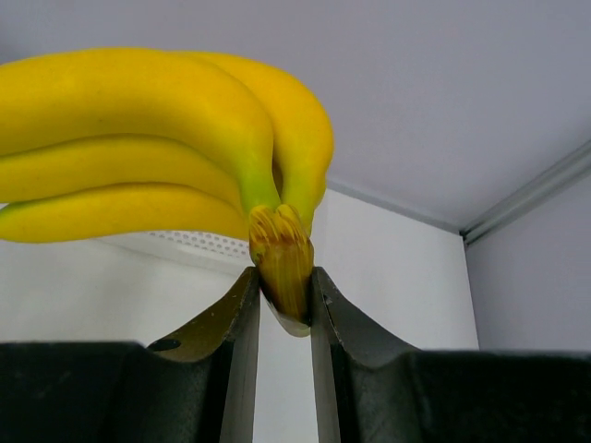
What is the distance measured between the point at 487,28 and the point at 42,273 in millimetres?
593

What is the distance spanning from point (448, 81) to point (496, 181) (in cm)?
23.3

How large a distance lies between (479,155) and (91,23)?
0.595 metres

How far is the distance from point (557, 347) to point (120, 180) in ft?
1.969

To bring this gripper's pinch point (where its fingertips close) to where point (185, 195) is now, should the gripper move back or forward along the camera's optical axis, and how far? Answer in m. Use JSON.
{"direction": "forward", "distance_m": 0.027}

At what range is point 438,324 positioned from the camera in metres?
0.580

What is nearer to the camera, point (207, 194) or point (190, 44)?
point (207, 194)

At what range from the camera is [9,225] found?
17.5cm

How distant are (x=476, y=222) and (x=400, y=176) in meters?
0.206

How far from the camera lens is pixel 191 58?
0.151 m

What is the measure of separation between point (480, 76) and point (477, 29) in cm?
6.5

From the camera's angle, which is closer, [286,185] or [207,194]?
[286,185]

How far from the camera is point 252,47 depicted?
0.474m

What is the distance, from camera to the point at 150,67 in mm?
144

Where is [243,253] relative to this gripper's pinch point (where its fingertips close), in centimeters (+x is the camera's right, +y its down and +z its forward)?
(-6.0, 1.5, 29.3)

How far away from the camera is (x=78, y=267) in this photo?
436 millimetres

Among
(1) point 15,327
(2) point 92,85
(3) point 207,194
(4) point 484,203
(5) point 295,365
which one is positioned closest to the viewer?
(2) point 92,85

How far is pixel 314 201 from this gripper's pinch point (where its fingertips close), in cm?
3.3

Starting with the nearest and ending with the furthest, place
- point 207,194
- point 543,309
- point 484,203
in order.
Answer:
point 207,194 < point 543,309 < point 484,203

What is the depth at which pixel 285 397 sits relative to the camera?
1.453ft

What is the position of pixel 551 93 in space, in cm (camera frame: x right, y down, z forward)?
(33.9, -17.3, 47.3)

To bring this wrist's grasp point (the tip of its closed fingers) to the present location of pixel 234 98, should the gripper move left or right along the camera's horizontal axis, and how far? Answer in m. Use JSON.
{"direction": "left", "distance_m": 0.021}

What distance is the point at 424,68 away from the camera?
1.534 ft

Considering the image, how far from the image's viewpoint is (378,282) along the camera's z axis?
58.2 centimetres

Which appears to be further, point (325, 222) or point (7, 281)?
point (325, 222)

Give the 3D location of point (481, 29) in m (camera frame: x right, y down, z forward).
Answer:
(0.218, -0.229, 0.419)

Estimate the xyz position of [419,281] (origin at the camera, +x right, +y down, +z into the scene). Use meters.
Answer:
(0.211, 0.097, 0.613)
